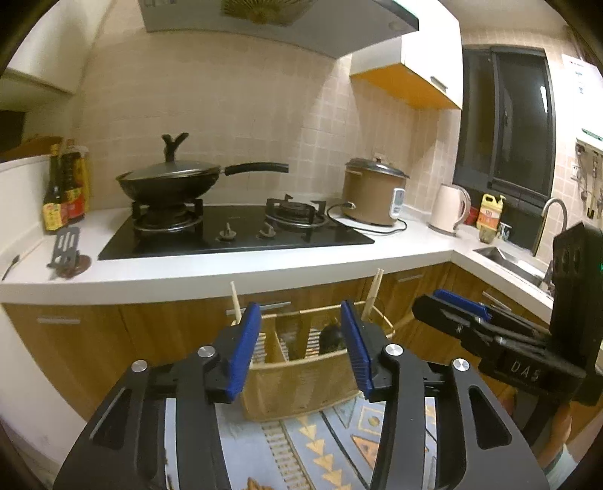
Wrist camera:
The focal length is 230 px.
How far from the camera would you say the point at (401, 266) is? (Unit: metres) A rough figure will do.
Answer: I'd say 0.62 metres.
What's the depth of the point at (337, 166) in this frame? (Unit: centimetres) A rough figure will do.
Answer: 107 centimetres.
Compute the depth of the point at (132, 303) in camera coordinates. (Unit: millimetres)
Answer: Estimated at 343 millimetres.
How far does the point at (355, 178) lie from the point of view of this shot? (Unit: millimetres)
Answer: It's roughly 844 millimetres from the lens.
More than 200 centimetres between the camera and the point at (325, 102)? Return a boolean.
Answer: False
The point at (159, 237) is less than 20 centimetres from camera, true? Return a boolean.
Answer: False
